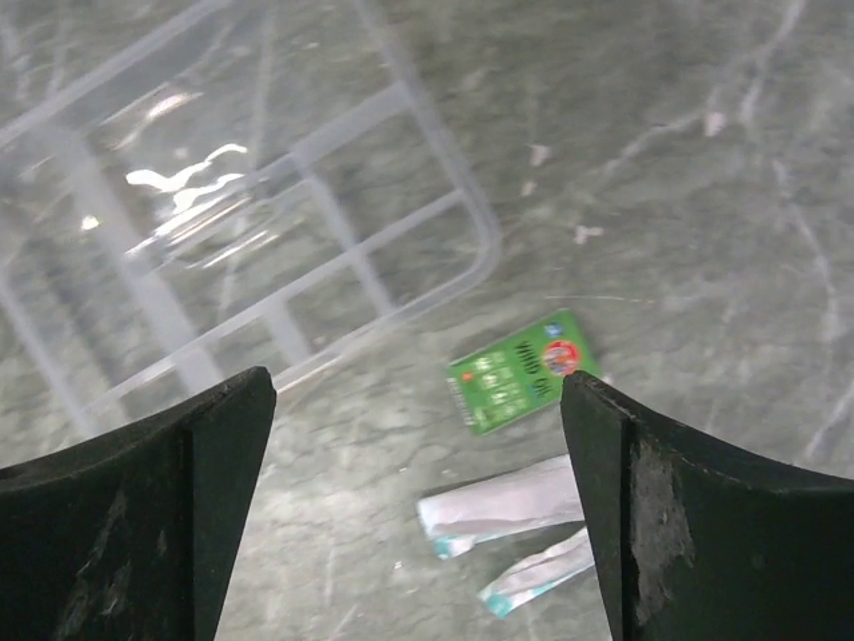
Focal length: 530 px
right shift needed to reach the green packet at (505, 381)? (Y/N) Y.
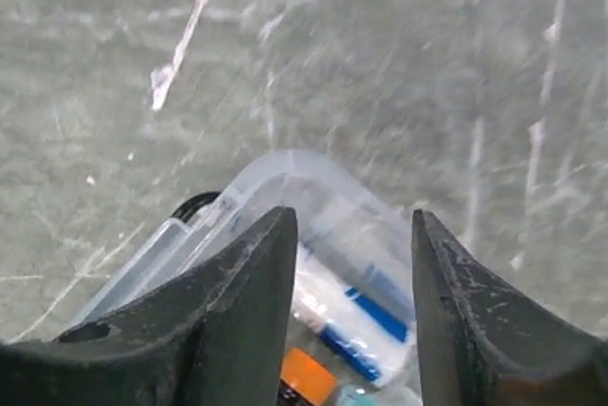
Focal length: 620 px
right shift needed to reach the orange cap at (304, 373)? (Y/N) N.
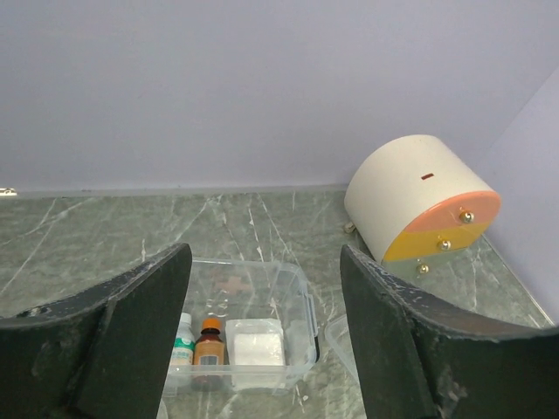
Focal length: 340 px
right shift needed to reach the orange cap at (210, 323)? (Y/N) N.
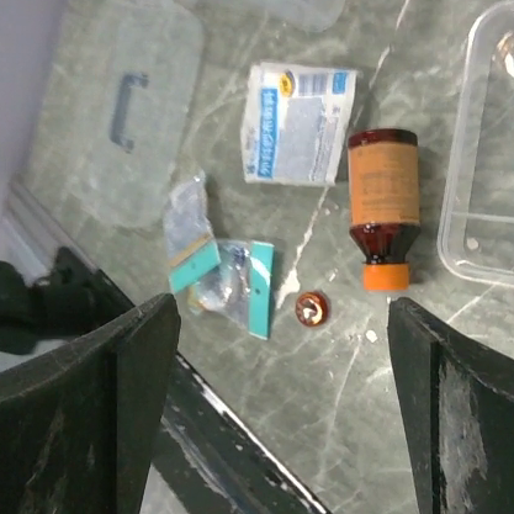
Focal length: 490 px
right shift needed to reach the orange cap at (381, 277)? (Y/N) Y.
